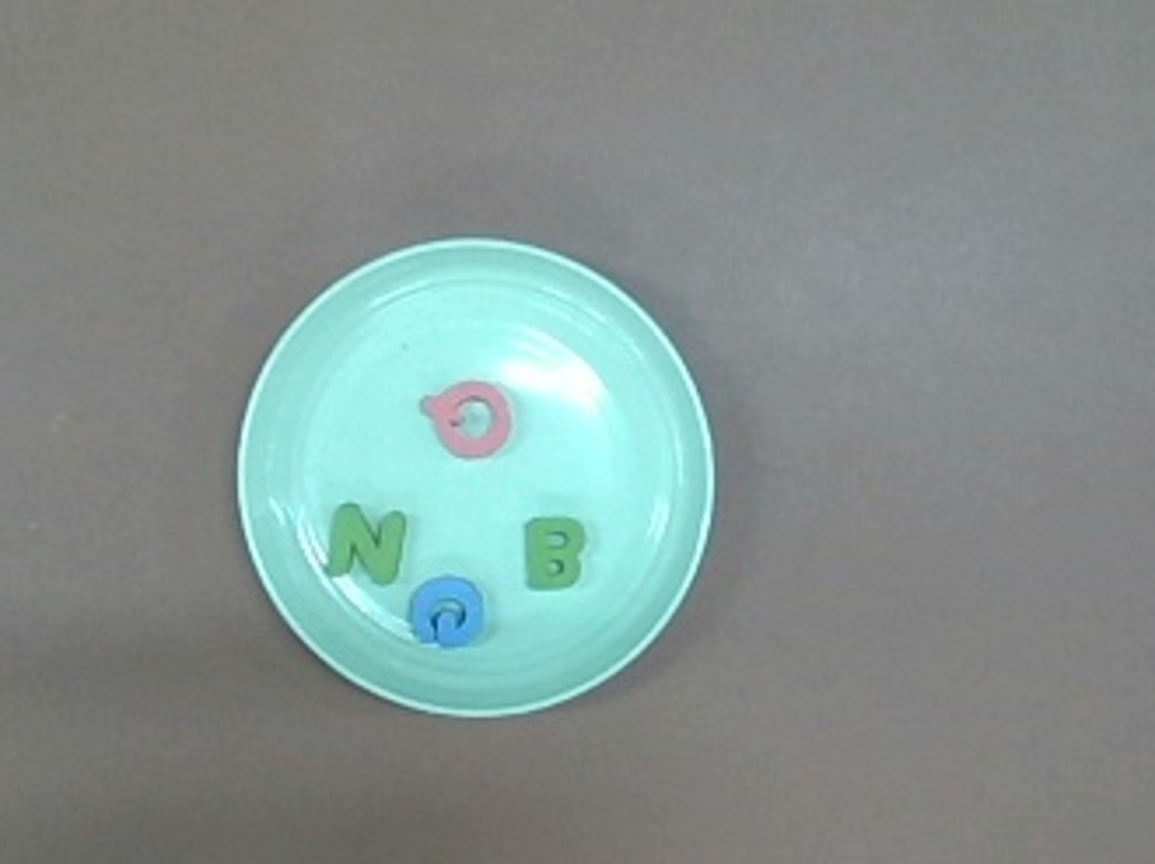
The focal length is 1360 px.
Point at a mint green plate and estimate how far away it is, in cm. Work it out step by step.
Location: (302, 404)
Edge pixels: (306, 309), (645, 648)
Apparent span = √((645 - 306)² + (648 - 309)²) = 479 px
Actual span ≈ 19.9 cm
Distance from the camera = focal length · actual span / apparent span = 1360 · 19.9 / 479 = 56.5 cm
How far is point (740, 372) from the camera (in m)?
0.583
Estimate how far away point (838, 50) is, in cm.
56.3
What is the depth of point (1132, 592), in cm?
59.5
